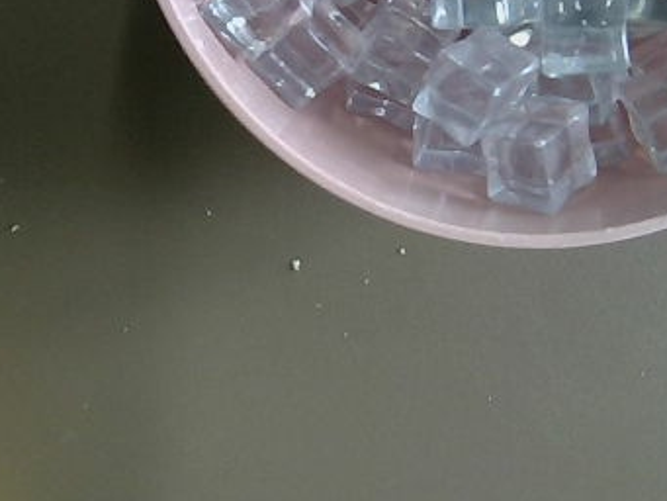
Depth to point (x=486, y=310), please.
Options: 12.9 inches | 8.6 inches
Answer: 12.9 inches
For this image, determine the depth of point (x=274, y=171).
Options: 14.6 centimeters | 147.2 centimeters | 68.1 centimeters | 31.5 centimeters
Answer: 31.5 centimeters
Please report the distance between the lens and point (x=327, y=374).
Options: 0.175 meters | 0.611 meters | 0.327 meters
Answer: 0.327 meters
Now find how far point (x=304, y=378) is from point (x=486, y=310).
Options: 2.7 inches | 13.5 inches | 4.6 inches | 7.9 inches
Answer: 2.7 inches
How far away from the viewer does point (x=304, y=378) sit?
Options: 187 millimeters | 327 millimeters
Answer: 327 millimeters
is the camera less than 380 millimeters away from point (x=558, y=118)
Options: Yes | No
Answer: Yes
